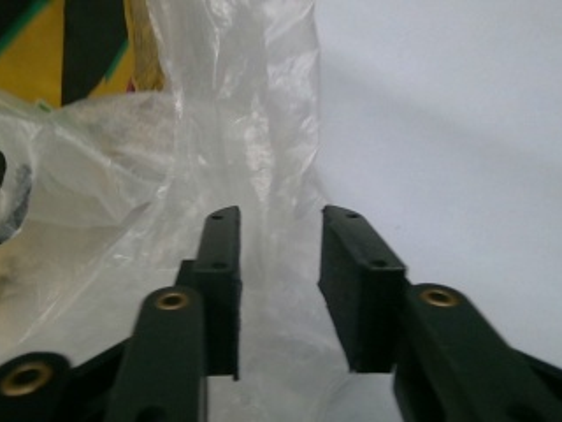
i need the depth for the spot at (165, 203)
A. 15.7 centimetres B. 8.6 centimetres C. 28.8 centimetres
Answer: A. 15.7 centimetres
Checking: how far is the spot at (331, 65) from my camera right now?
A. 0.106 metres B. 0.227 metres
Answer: B. 0.227 metres
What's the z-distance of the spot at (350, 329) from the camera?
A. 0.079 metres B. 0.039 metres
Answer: A. 0.079 metres
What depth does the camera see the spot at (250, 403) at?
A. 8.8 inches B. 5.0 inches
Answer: B. 5.0 inches
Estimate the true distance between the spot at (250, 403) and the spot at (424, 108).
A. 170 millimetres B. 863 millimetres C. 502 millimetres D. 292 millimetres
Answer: A. 170 millimetres
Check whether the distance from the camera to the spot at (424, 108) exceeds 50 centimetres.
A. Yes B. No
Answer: B. No
